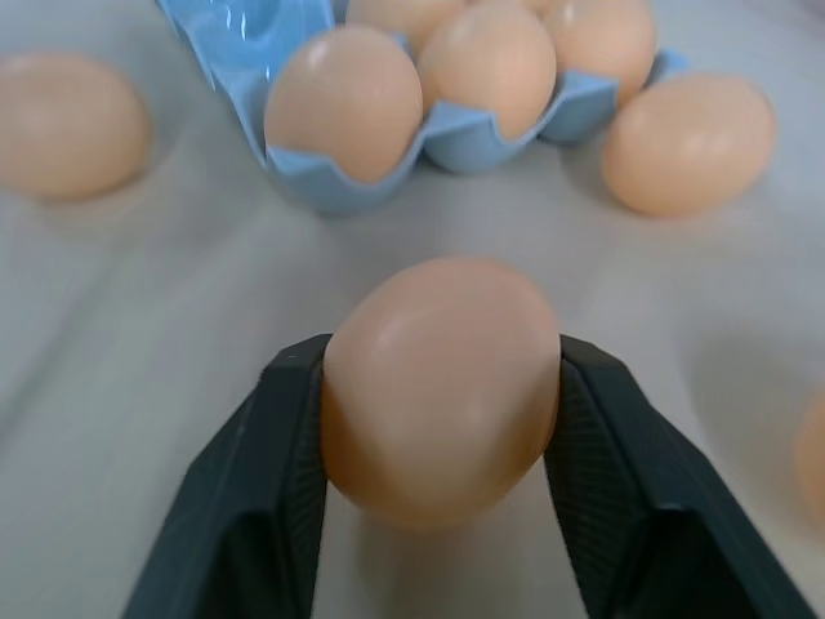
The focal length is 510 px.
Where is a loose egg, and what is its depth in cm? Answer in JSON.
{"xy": [440, 387], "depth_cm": 7.5}
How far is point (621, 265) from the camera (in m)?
0.137
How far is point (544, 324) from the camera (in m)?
0.084
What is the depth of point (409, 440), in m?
0.073
